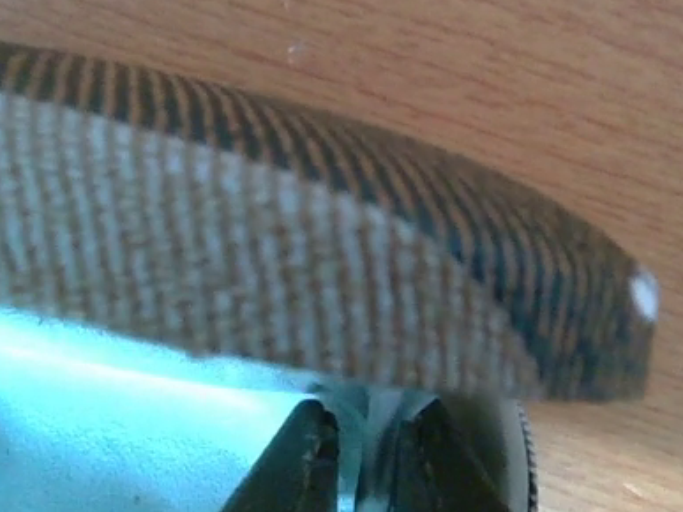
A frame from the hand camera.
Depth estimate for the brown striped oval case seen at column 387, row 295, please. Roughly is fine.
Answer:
3 inches or so.
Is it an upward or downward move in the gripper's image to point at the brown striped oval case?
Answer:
Should be up.
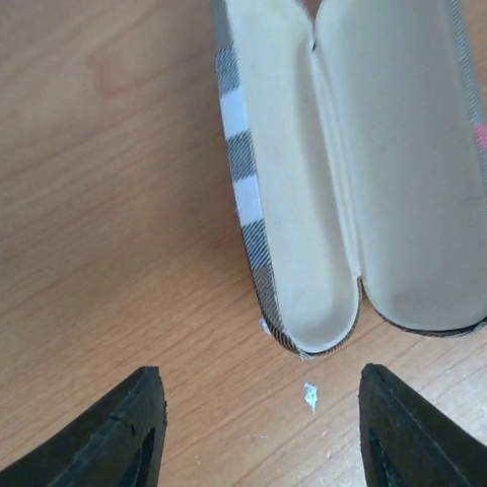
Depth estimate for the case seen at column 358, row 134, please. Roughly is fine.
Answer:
7 inches or so.
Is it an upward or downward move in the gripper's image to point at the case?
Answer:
Should be up.
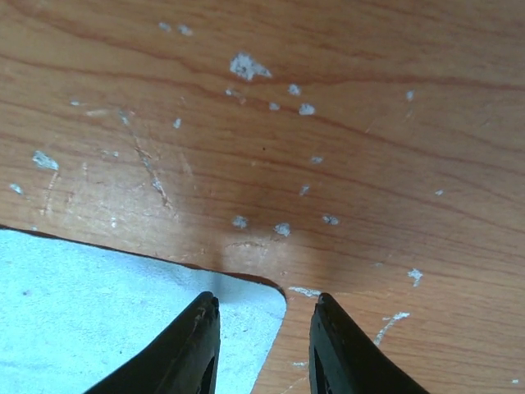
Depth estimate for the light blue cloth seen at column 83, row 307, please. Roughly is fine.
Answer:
4 inches or so.
